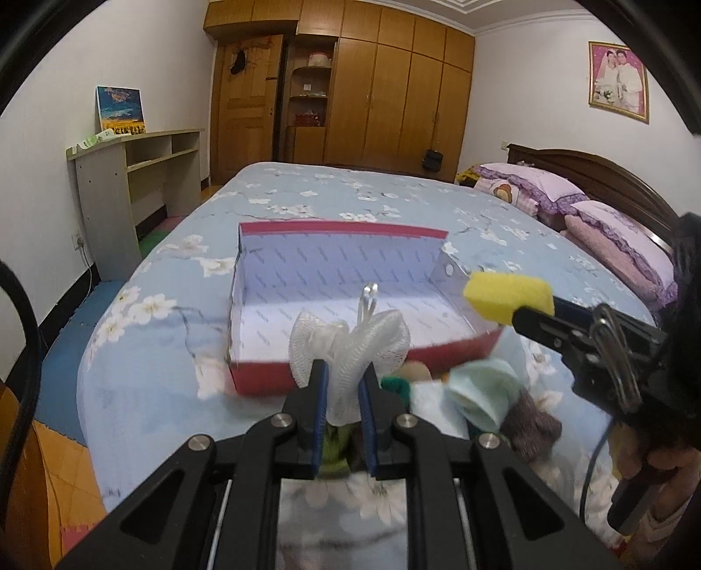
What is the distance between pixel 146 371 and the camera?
0.21m

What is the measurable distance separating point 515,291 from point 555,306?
0.05 metres

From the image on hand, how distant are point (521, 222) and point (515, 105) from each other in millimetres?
1937

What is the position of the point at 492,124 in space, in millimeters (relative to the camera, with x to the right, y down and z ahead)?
(1609, -1840, 2037)

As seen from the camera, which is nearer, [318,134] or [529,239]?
[529,239]

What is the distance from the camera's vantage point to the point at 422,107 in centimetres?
233.8

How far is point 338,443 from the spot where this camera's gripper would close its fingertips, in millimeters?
71

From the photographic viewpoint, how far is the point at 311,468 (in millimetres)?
66

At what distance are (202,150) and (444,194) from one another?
2901 millimetres

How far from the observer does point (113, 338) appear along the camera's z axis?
0.23m

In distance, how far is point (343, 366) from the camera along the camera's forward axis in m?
0.11

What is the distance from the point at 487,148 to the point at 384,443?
3112mm

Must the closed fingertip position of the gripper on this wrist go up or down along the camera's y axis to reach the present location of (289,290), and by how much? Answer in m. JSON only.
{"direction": "up", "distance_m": 0.046}

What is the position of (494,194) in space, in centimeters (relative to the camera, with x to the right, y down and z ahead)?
(95.1, -64.5, 135.6)

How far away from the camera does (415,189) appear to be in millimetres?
1102

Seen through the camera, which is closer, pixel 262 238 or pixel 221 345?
pixel 221 345

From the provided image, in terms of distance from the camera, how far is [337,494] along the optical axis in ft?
0.48

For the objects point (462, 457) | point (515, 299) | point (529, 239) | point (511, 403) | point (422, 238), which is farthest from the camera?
point (529, 239)

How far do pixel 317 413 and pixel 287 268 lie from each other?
271mm

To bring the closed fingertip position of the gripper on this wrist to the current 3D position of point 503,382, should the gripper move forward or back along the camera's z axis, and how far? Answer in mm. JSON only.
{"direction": "forward", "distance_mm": 43}

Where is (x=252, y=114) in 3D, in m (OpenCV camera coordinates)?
(-1.021, -2.183, 2.502)

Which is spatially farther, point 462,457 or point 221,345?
point 221,345

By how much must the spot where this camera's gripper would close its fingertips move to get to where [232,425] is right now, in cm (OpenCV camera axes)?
(-8.6, 6.6, 5.8)

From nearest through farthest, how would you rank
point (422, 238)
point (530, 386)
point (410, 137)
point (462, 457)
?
point (462, 457) < point (530, 386) < point (422, 238) < point (410, 137)

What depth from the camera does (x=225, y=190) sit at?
0.79 metres

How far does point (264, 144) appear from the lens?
8.917ft

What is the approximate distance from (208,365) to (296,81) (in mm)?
3472
